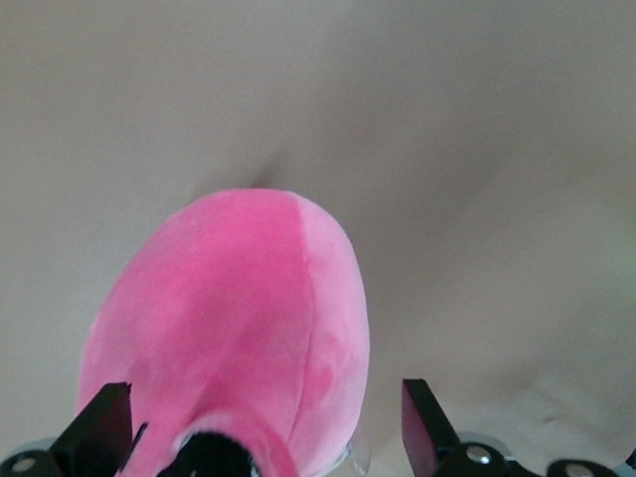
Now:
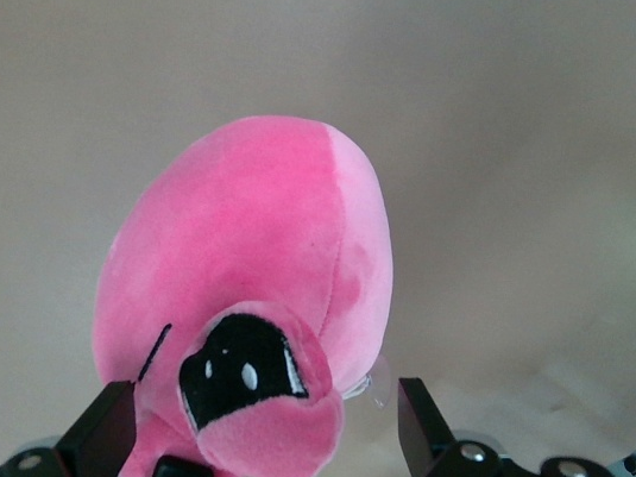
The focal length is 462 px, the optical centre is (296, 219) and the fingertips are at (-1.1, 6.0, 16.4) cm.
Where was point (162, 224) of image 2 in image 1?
[137, 317]
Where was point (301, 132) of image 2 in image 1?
[272, 214]
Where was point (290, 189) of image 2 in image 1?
[260, 282]
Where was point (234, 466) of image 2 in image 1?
out of view
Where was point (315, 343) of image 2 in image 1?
[284, 452]
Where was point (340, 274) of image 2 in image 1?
[311, 366]
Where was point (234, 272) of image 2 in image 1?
[206, 374]
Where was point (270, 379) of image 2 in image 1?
out of view
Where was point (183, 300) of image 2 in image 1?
[158, 399]
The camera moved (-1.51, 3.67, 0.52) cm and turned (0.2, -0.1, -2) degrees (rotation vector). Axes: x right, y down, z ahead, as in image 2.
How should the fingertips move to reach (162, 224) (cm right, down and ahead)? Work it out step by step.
In image 1: (137, 317)
Lens distortion: small
Corrected for the turn = (137, 317) rotated by (-0.2, 0.1, 2) degrees = (134, 313)
Disparity in y = 313 − 224 = 89 px
Pixels from centre = 313 − 219 = 94 px
Depth = (focal length × move down − pixels from centre × move ahead) ÷ disparity = (462 × 3.67 − 94 × 0.52) ÷ 89 = (1695.54 − 48.88) ÷ 89 = 1646.66 ÷ 89 = 18.5 cm
Right of the camera = (x − centre x) × depth ÷ focal length = (162 − 296) × 18.5 ÷ 462 = -5.4 cm
Down from the camera = (y − centre y) × depth ÷ focal length = (224 − 219) × 18.5 ÷ 462 = 0.2 cm
Offset = (right, down, depth) − fingertips = (-5.4, 0.2, 18.5) − (-1.1, 6.0, 16.4) = (-4.3, -5.8, 2.1) cm
Between the fingers? no
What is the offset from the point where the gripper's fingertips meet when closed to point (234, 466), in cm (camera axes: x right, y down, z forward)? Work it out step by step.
In image 1: out of view, so can't triangulate
Estimated depth ≈ 14.4 cm
Right of the camera = (x − centre x) × depth ÷ focal length = (234 − 296) × 14.4 ÷ 462 = -1.9 cm
Down from the camera = (y − centre y) × depth ÷ focal length = (466 − 219) × 14.4 ÷ 462 = 7.7 cm
Offset = (right, down, depth) − fingertips = (-1.9, 7.7, 14.4) − (-1.1, 6.0, 16.4) = (-0.8, 1.7, -2.0) cm
Between the fingers? maybe
